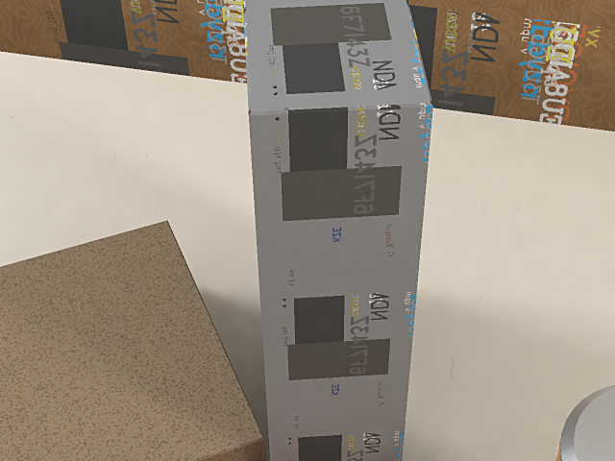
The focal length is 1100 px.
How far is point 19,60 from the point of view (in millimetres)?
755

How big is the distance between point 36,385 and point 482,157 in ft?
1.035

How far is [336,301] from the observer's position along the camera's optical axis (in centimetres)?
39.9

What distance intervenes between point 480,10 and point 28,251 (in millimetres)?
317

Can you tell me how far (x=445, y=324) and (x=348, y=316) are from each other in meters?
0.189

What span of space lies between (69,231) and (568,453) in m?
0.349

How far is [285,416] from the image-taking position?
0.446 metres

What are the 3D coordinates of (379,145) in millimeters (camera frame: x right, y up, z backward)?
(23, 27, -348)

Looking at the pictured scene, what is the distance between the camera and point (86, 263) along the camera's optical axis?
55.1cm

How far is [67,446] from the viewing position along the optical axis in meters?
0.474

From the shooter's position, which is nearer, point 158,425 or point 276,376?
point 276,376

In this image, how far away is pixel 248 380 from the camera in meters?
0.559

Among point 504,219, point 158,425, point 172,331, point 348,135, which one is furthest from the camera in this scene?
point 504,219

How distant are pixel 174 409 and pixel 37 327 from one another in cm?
8.4

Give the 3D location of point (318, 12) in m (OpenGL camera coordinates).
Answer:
(0.004, 0.074, -0.373)

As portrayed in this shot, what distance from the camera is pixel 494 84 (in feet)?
2.412

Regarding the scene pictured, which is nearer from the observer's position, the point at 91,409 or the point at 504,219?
the point at 91,409

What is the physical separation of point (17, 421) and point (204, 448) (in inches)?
3.32

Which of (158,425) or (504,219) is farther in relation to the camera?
(504,219)

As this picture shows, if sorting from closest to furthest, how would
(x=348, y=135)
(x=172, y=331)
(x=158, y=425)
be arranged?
(x=348, y=135) < (x=158, y=425) < (x=172, y=331)

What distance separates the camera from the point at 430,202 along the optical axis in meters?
0.651

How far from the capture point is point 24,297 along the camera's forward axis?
53.5 centimetres

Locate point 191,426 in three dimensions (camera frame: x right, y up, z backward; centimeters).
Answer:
(-5.1, -8.6, -48.0)
